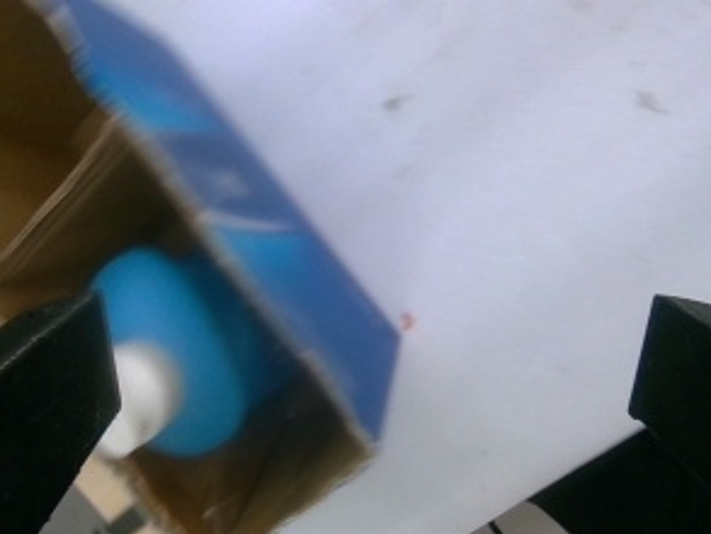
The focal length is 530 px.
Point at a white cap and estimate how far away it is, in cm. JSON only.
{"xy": [146, 370], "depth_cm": 16.8}
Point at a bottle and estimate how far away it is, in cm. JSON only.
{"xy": [205, 362], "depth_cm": 18.8}
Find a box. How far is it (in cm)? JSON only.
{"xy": [35, 173], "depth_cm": 30.1}
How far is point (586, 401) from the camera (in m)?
0.332
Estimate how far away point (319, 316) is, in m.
0.228
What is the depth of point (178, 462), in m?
0.242
